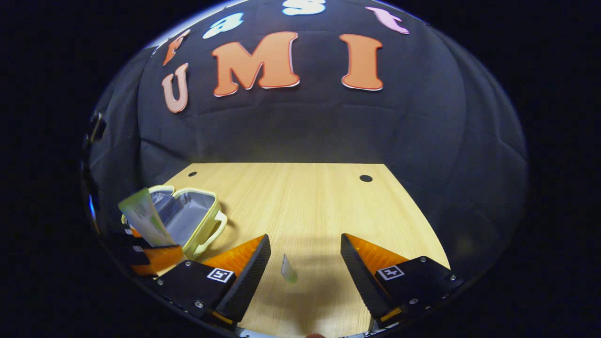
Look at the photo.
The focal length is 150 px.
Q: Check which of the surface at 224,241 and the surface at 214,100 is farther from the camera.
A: the surface at 214,100
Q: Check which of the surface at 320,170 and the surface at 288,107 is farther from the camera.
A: the surface at 320,170
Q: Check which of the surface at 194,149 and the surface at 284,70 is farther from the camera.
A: the surface at 194,149
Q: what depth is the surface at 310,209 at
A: 0.421 m
